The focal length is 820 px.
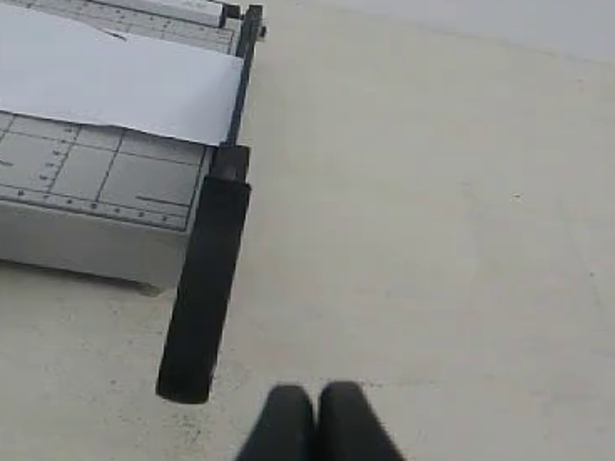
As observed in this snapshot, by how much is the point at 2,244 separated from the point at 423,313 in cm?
19.4

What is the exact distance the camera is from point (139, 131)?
39.6 cm

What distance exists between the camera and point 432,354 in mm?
376

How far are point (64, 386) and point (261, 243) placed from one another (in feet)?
0.420

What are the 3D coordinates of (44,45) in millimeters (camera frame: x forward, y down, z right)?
(443, -99, -141)

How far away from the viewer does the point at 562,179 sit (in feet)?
1.713

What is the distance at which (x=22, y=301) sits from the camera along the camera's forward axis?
35.2 cm

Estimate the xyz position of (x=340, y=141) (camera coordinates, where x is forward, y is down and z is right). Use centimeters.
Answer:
(50.6, -5.5, 2.0)

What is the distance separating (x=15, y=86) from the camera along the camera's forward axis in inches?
16.06

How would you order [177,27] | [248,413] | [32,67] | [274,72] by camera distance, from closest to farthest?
[248,413] → [32,67] → [177,27] → [274,72]

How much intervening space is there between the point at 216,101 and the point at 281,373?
0.518ft

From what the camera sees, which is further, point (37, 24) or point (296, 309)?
point (37, 24)

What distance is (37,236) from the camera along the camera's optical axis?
35.4cm

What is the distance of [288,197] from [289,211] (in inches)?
0.48

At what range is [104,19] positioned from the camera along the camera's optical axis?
0.487m

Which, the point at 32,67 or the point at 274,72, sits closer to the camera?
the point at 32,67

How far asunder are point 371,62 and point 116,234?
0.306 meters

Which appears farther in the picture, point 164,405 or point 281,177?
point 281,177

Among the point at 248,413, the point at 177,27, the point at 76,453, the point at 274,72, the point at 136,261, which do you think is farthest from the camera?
the point at 274,72

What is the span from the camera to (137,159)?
38.3 centimetres

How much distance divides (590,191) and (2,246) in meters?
0.350

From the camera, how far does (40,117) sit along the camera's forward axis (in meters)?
0.392

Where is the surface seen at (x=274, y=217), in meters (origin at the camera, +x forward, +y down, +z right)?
(0.432, -0.007, -0.017)
